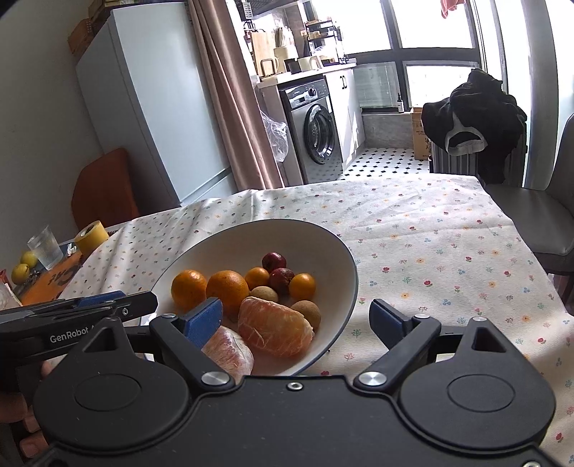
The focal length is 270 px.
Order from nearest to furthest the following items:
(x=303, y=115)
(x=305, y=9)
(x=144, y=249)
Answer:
(x=144, y=249), (x=303, y=115), (x=305, y=9)

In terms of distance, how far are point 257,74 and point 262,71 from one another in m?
0.097

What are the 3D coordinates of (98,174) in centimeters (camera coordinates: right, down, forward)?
(-89.8, -28.7, 95.8)

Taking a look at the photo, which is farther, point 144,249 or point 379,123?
point 379,123

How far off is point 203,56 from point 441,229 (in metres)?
1.150

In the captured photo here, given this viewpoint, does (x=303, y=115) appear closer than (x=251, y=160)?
No

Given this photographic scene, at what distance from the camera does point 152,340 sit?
78mm

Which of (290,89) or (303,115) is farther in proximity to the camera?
(303,115)

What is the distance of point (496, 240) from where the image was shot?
0.236 meters

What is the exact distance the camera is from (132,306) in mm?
167

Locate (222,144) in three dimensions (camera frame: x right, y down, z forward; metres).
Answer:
(-0.328, -0.422, 1.139)

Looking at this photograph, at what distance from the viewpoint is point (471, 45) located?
1.520 meters

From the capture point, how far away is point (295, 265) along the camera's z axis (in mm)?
271

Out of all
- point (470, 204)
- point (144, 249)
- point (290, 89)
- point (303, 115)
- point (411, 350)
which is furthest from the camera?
point (303, 115)

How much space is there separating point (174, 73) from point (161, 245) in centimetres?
84.2

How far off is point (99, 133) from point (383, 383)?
57.69 inches

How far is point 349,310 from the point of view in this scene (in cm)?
17.8

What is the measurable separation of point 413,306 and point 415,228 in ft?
0.378

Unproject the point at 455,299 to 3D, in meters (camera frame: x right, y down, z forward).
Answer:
(0.140, 0.054, 0.199)

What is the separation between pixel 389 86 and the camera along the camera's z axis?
2255 mm

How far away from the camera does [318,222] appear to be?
0.352m

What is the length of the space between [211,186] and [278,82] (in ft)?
2.452

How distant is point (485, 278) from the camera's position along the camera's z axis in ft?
0.669
